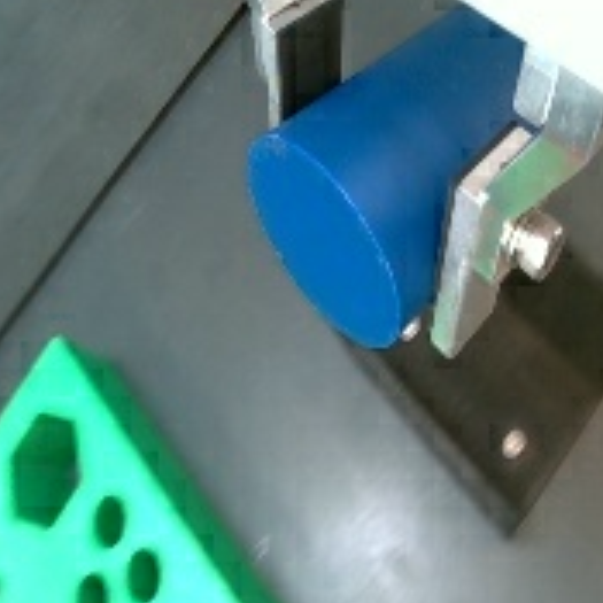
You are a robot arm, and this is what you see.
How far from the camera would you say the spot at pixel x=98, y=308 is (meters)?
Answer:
0.400 meters
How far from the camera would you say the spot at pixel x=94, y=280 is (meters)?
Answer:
0.406 meters
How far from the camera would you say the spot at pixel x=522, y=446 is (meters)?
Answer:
0.275 meters
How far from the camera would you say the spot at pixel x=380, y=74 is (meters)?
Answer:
0.143 meters
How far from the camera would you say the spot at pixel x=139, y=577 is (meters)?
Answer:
0.295 meters
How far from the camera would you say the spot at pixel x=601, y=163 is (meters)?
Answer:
0.312 meters
